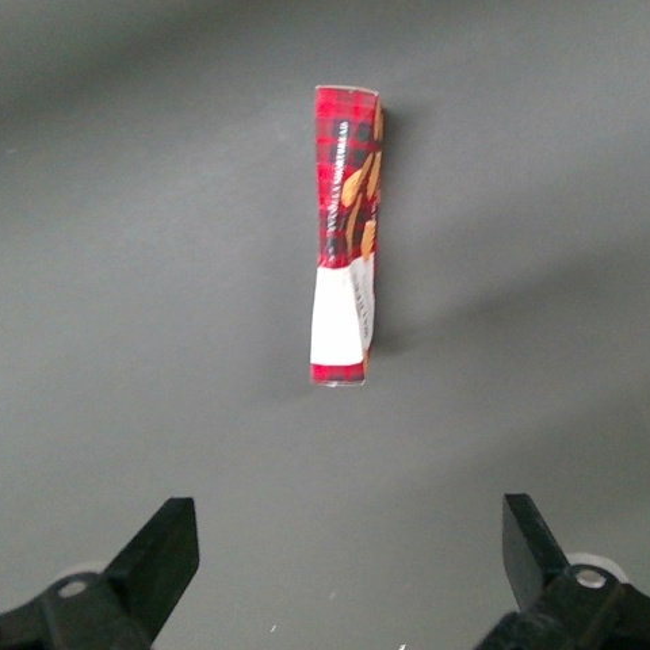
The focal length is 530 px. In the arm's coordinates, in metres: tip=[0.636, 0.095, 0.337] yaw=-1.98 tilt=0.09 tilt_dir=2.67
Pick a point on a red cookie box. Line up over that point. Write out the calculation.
Red cookie box: at (345, 240)
Spot straight below the gripper: (369, 309)
Gap right in the picture ≈ -0.015 m
Gap up in the picture ≈ 0.061 m
Picture right, in the arm's axes = (cos(yaw), sin(yaw)) = (cos(-1.98), sin(-1.98)) = (-0.398, -0.917)
Picture up, in the arm's axes = (-sin(yaw), cos(yaw)) = (0.917, -0.398)
Move = gap right * picture right + gap up * picture up = -0.015 * (-0.398, -0.917) + 0.061 * (0.917, -0.398) = (0.062, -0.011) m
Target = tip + move = (0.636, 0.095) + (0.062, -0.011) = (0.698, 0.084) m
Length of the move = sqrt(0.062^2 + (-0.011)^2) = 0.063 m
Lined up to begin with (within 0.02 m)? 0.063 >= 0.02, so no
